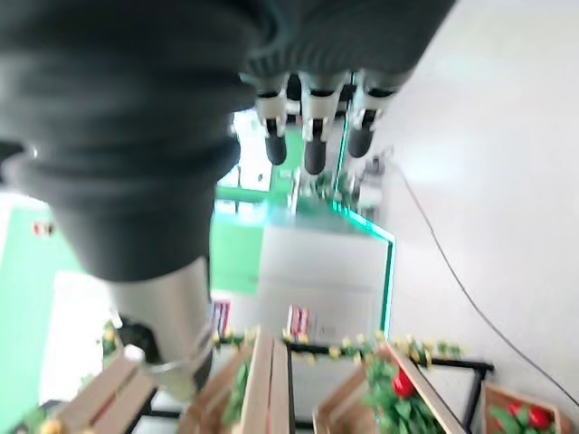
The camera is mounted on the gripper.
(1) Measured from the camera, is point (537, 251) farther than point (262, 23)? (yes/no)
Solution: Yes
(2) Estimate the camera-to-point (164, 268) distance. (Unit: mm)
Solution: About 64 millimeters
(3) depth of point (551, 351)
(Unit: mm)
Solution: About 723 millimeters
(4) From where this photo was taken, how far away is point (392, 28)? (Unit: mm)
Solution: About 68 millimeters
